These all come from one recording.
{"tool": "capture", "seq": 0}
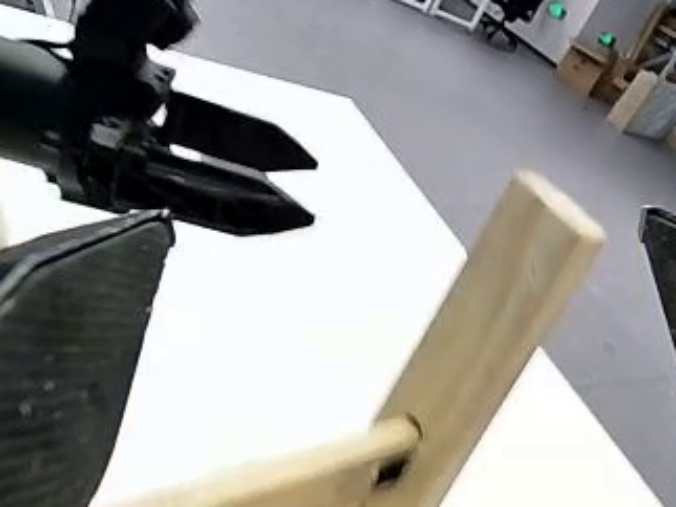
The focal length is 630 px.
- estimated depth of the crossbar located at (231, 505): 0.18 m
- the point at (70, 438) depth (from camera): 0.08 m
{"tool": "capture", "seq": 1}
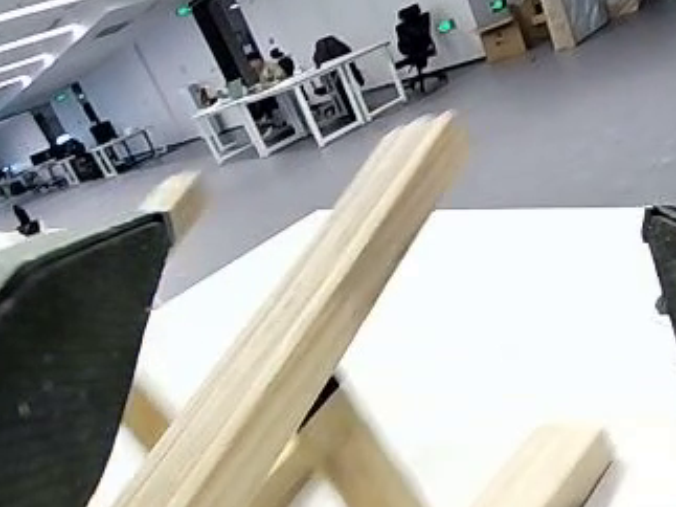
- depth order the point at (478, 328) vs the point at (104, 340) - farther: The point at (478, 328)
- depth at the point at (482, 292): 0.53 m
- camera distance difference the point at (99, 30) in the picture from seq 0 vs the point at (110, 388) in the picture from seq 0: 0.19 m
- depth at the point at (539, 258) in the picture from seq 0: 0.19 m
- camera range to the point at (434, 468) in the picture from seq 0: 0.22 m
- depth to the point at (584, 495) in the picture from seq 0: 0.47 m
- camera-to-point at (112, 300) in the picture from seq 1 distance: 0.09 m
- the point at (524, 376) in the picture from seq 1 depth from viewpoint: 0.41 m
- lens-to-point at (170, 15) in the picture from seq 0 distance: 0.27 m
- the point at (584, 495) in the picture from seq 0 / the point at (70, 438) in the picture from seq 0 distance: 0.48 m
